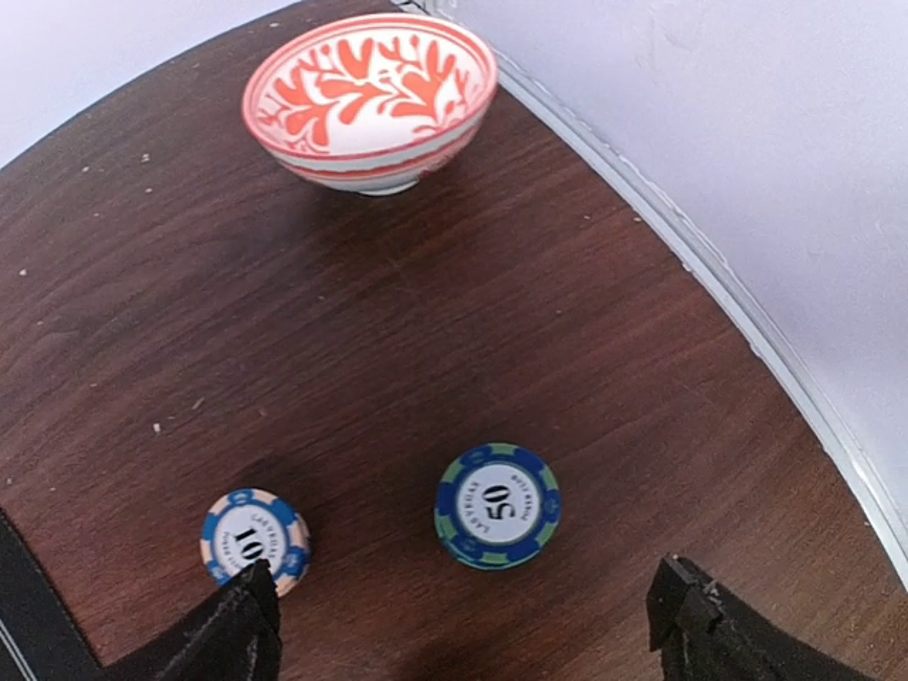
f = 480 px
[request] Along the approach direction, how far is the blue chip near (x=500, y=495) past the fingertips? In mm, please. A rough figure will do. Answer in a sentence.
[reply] Along the gripper's pointing direction, the blue chip near (x=500, y=495) lies ahead of the fingertips by 53 millimetres.
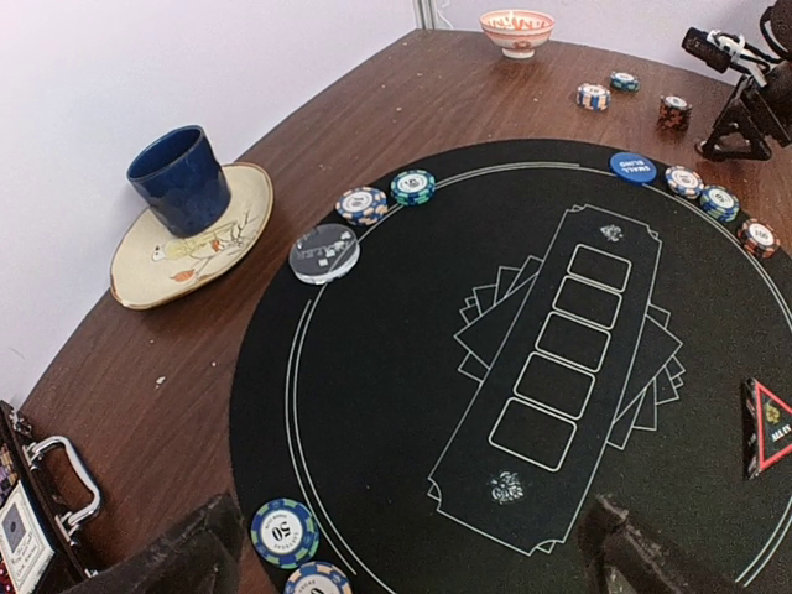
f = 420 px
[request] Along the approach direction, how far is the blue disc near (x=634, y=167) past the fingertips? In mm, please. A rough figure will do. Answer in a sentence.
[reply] Along the gripper's pointing direction, the blue disc near (x=634, y=167) lies ahead of the fingertips by 315 millimetres.
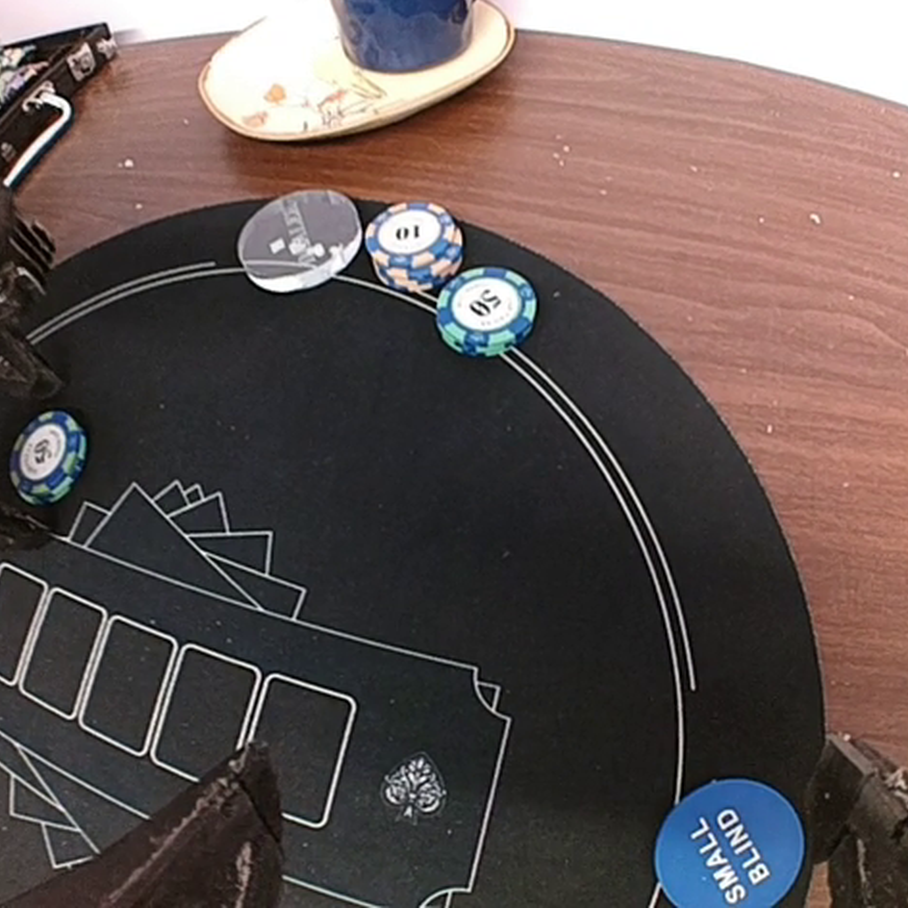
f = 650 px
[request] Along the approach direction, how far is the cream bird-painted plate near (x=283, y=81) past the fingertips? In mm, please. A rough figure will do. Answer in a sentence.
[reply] Along the gripper's pointing direction, the cream bird-painted plate near (x=283, y=81) lies ahead of the fingertips by 351 millimetres.
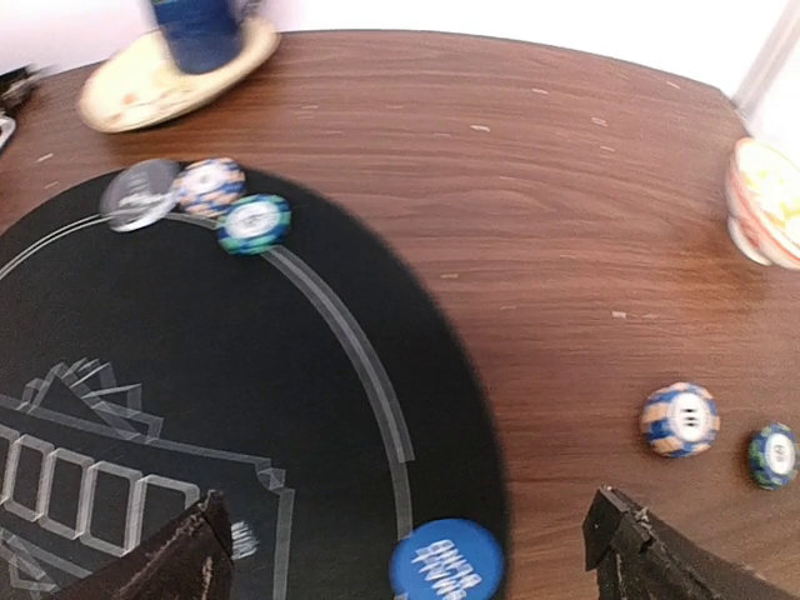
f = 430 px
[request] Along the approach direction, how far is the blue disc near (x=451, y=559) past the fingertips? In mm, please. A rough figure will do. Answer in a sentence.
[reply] Along the gripper's pointing direction, the blue disc near (x=451, y=559) lies ahead of the fingertips by 43 millimetres.
